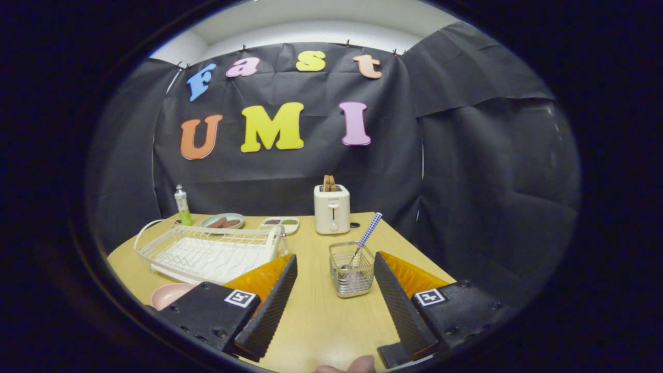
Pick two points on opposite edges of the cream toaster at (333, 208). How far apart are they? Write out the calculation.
Actual span: about 11.5 cm
Endpoints: (314, 210), (349, 208)
Span in pixels = sqrt((349 - 314)^2 + (210 - 208)^2) = 35 px
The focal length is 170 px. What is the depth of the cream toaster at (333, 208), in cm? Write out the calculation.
Depth = focal length * actual span / span in pixels = 170 * 11.5 / 35 = 55.9 cm
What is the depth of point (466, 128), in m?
0.53
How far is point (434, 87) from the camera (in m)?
0.63
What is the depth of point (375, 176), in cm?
92.5
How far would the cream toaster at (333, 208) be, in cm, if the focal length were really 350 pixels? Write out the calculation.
Depth = focal length * actual span / span in pixels = 350 * 11.5 / 35 = 115.0 cm
